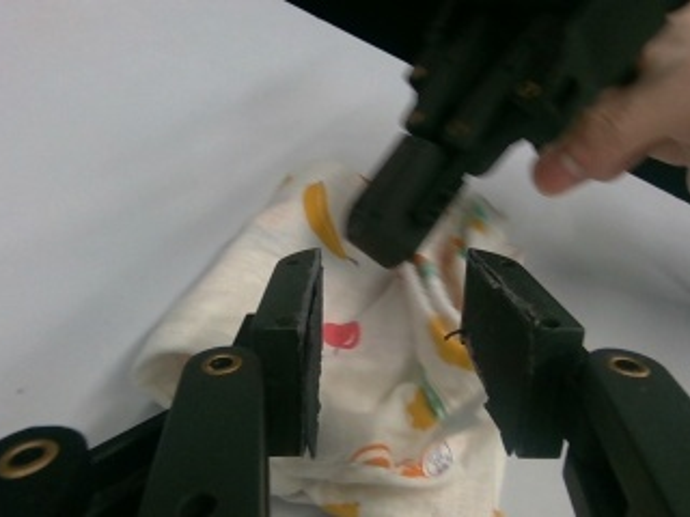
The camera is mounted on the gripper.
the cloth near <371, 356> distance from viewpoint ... 165 millimetres
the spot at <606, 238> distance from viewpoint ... 306 millimetres
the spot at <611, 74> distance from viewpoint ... 141 millimetres
